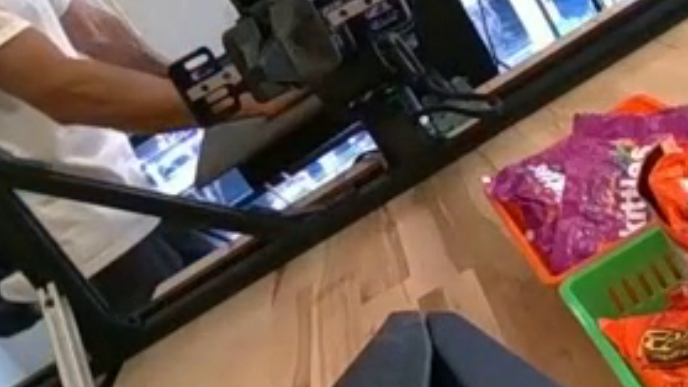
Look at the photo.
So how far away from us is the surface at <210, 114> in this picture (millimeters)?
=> ~622 mm
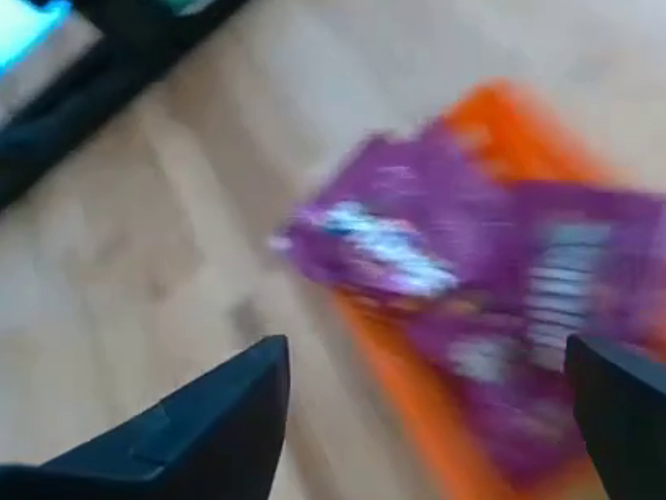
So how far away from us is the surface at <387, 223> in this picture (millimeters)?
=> ~219 mm
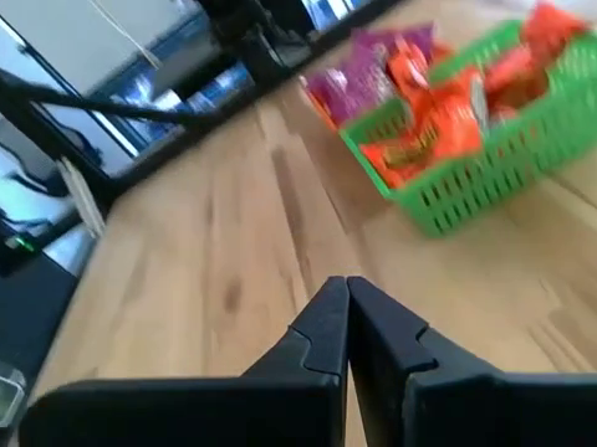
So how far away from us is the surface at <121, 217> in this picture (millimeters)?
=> ~670 mm
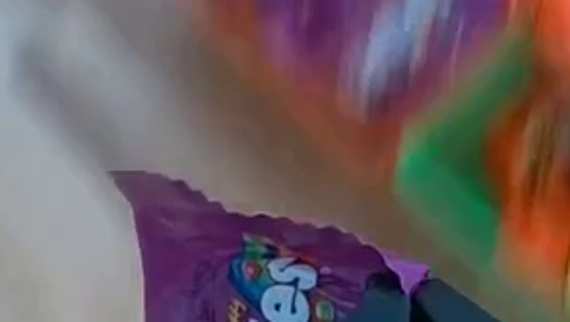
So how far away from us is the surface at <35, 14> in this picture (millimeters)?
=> ~315 mm
